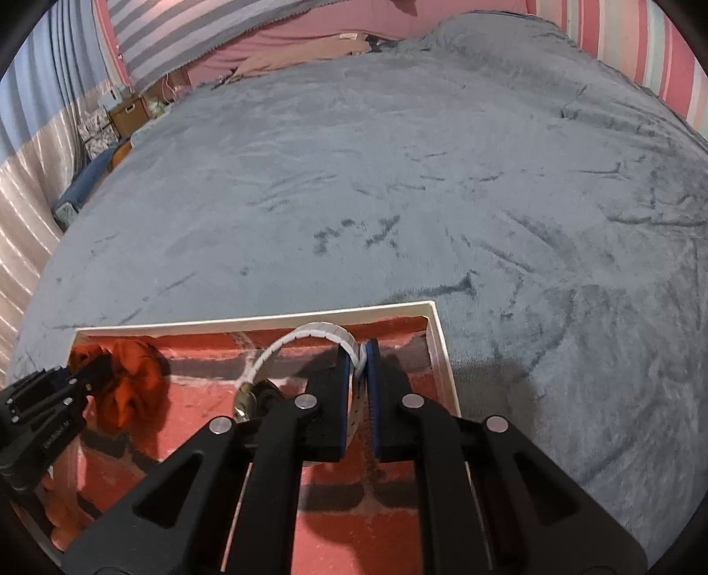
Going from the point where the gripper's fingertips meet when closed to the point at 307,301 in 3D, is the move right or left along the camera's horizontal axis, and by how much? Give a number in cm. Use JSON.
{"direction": "left", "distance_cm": 3.4}

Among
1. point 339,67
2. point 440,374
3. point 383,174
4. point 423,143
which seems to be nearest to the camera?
point 440,374

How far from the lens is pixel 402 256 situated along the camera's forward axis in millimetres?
204

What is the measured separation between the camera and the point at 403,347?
0.16 metres

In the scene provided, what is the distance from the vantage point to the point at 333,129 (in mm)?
355

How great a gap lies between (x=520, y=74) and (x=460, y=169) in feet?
1.59

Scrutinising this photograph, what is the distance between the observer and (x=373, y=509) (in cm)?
10.7

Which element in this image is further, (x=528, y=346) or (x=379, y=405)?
(x=528, y=346)

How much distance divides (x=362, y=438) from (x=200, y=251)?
0.23 metres

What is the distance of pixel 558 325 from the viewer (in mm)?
152

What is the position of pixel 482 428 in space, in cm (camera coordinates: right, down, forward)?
(3.6, 4.1, 6.1)

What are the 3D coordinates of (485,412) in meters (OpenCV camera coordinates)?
(0.076, 0.077, 0.133)

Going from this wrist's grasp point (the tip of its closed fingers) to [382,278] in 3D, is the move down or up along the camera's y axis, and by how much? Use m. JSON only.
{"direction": "up", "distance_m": 0.038}

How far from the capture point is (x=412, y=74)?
54.0 cm

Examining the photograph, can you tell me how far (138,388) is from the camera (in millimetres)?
132

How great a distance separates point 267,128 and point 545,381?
0.51m

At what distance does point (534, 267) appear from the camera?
18.2 centimetres

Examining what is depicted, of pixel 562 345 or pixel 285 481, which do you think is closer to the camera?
pixel 285 481

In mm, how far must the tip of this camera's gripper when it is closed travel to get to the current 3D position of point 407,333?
47

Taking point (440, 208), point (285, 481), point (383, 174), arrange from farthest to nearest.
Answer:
point (383, 174) → point (440, 208) → point (285, 481)

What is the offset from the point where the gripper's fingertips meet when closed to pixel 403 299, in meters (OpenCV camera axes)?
(0.032, -0.024, 0.054)

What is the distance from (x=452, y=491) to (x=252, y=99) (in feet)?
2.69

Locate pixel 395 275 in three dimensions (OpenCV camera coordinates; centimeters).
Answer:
(3.0, -0.4, 19.5)

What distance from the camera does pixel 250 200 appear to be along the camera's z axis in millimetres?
276

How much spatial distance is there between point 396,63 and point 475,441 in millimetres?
933

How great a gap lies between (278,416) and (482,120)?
0.45 m

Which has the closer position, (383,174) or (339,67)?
(383,174)
